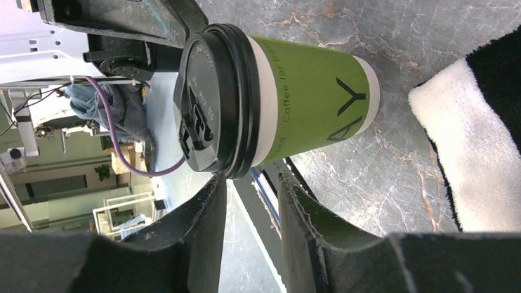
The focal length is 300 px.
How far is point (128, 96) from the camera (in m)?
0.834
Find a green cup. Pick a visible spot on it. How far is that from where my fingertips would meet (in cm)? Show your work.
Where the fingertips would meet: at (251, 178), depth ≈ 15.0 cm
Green cup: at (275, 98), depth ≈ 14.8 cm
Ahead = object depth - fingertip depth = 14.8 - 15.0 = -0.2 cm
Right of the fingertips ≈ 1.2 cm
Down from the fingertips ≈ -3.9 cm
Distance = sqrt(ahead^2 + right^2 + down^2) = sqrt((-0.2)^2 + 1.2^2 + (-3.9)^2) = 4.1 cm
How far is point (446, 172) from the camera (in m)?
0.158
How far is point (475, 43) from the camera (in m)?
0.155
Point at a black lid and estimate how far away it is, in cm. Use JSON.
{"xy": [215, 94], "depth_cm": 14.4}
